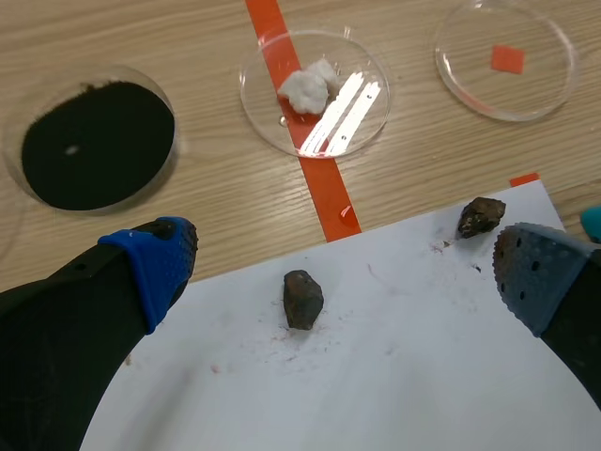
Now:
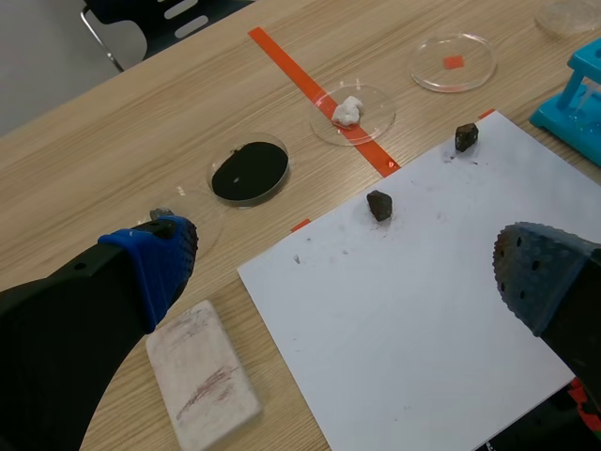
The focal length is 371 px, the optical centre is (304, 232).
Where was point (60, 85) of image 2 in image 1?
out of view
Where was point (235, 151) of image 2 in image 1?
[89, 88]
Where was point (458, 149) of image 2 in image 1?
[461, 233]
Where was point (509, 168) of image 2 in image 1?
hidden
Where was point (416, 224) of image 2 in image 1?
[349, 353]
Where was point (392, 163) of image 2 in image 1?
[349, 218]
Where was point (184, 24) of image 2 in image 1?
out of view
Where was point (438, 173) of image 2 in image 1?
[415, 265]
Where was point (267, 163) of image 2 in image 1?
[141, 138]
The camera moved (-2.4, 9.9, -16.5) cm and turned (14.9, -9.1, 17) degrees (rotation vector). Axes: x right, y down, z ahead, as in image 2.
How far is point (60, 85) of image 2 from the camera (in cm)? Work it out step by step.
Match in image 1: out of view, so can't triangulate
Depth: about 101.2 cm
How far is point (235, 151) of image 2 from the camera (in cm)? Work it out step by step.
Match in image 1: (89, 88)
Lens distortion: small
Without the rotation = (89, 88) rotated by (-14.9, 9.1, -17) degrees = (153, 248)
Shift in y = 248 - 151 = 97 px
Pixels from centre = 248 - 232 = 16 px
Depth = (focal length * move down - pixels from centre * move ahead) / shift = (371 * 9.9 - 16 * (-16.5)) / 97 = (3672.9 - (-264)) / 97 = 3936.9 / 97 = 40.6 cm
